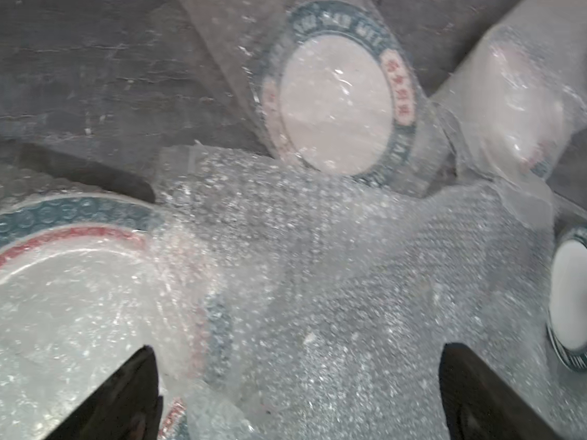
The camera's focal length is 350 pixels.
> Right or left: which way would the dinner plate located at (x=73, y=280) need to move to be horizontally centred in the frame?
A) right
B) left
A
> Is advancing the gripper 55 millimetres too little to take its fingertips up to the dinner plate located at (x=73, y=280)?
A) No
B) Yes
B
